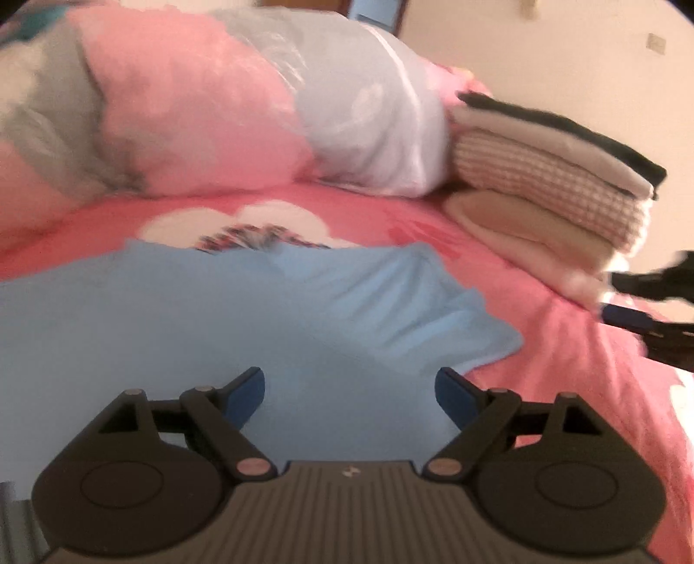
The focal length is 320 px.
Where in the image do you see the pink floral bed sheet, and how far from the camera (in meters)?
(577, 356), 0.245 meters

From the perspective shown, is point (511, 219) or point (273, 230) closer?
point (273, 230)

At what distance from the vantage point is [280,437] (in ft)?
0.46

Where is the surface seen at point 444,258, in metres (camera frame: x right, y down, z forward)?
(0.109, -0.043, 0.358)

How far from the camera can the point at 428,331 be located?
22.9 cm

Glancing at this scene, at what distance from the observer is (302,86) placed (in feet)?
0.92

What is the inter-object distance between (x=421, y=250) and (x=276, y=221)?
0.16 metres

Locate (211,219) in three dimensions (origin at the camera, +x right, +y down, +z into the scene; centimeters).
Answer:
(-14.4, -8.0, 31.0)

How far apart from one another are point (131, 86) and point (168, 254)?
175 millimetres

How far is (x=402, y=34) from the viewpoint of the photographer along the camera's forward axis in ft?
4.75

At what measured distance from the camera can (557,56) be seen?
845 millimetres

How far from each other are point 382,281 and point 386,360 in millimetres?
97

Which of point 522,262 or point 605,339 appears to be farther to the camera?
point 522,262

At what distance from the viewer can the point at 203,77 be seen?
0.23m

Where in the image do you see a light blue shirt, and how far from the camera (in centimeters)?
(226, 321), 19.4 centimeters

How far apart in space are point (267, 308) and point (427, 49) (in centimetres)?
184.8

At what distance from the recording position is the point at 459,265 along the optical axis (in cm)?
35.3

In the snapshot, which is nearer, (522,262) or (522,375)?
(522,375)

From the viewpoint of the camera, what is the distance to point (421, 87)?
0.36 m
